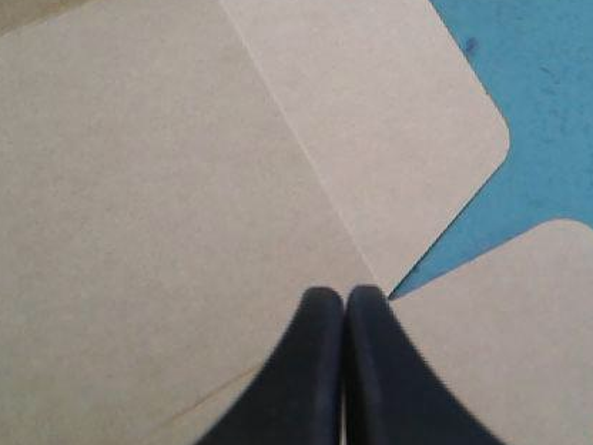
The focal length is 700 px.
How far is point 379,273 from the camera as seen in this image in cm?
31.2

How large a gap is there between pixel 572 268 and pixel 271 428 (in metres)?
0.270

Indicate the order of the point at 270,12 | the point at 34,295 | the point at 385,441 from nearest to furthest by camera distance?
the point at 385,441, the point at 34,295, the point at 270,12

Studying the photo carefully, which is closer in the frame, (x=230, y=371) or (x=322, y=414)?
(x=322, y=414)

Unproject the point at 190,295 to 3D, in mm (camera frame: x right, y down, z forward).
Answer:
(-45, 31, 307)

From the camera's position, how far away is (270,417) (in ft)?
0.270

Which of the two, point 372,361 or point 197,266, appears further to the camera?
point 197,266

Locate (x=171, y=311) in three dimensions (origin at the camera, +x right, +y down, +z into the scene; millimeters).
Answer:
(-52, 37, 305)

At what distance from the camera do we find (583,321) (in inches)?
12.22

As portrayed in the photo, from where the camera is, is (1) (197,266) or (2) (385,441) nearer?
(2) (385,441)

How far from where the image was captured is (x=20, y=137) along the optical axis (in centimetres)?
31.7

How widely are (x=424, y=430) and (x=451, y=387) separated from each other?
23.3 centimetres

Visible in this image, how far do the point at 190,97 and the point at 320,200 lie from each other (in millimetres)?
77

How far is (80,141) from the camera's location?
32.0 cm

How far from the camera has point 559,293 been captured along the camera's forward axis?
12.38 inches

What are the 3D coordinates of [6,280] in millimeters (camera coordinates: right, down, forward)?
(-119, 23, 302)

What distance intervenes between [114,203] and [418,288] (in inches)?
5.45

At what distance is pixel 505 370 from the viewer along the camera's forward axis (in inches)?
11.94

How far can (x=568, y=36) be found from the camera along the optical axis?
0.359m

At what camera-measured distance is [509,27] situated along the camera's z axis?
0.360m

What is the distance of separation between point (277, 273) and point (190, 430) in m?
0.071

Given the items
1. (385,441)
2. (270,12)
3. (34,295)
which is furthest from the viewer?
(270,12)

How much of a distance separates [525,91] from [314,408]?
0.300 metres
